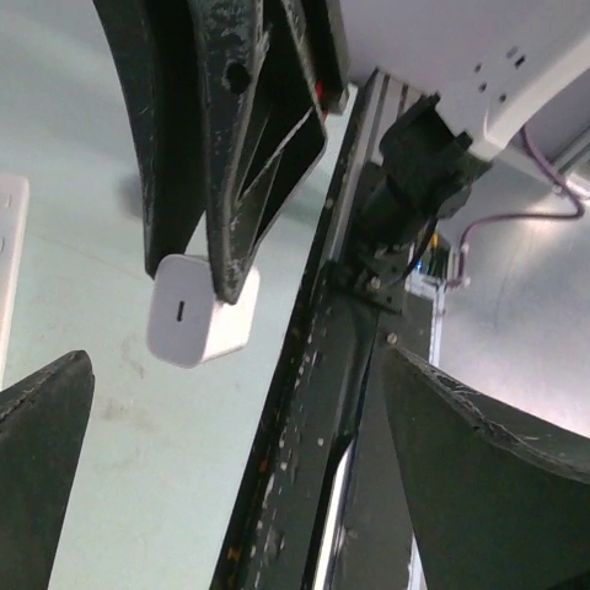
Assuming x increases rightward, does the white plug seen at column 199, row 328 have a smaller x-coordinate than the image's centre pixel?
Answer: Yes.
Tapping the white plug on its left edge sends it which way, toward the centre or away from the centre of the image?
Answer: Toward the centre.
